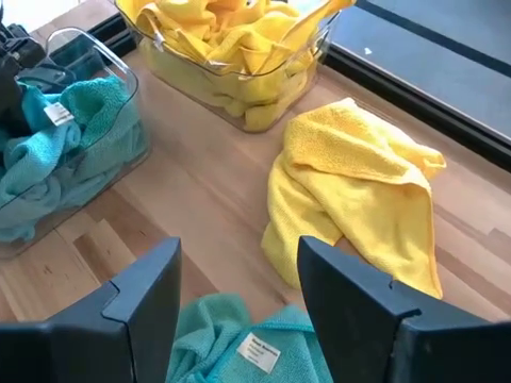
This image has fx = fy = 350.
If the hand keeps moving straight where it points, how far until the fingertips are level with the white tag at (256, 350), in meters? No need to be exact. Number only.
0.13
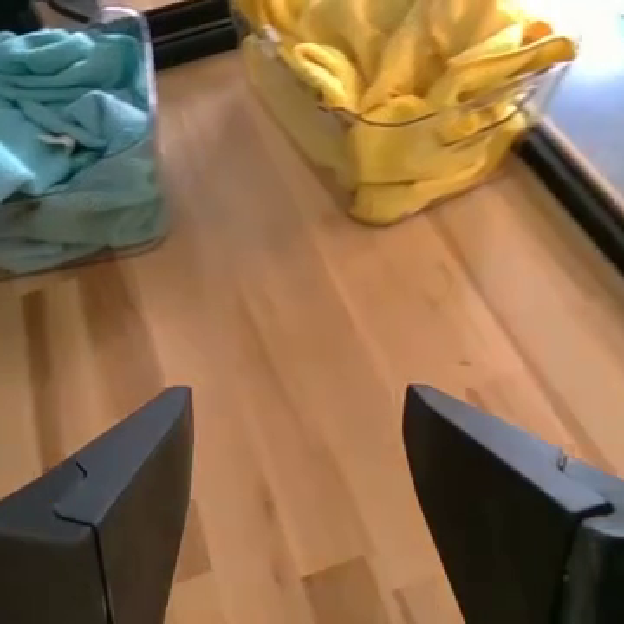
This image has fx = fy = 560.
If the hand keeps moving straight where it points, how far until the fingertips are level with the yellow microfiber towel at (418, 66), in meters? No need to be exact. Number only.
0.29
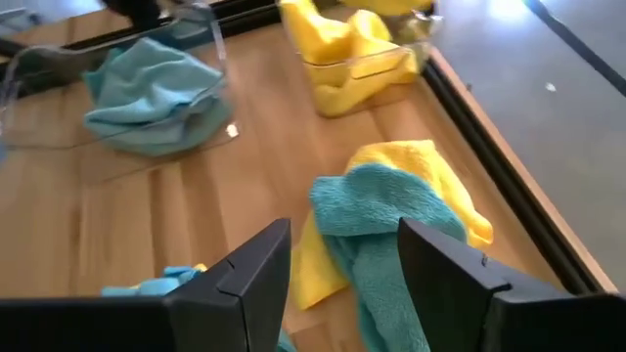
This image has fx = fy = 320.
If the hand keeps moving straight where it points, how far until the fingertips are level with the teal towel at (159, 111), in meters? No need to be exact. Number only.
0.28
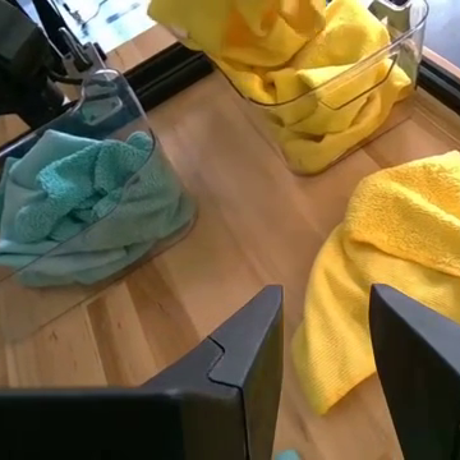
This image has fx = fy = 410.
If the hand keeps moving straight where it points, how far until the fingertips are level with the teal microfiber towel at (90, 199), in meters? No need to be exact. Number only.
0.25
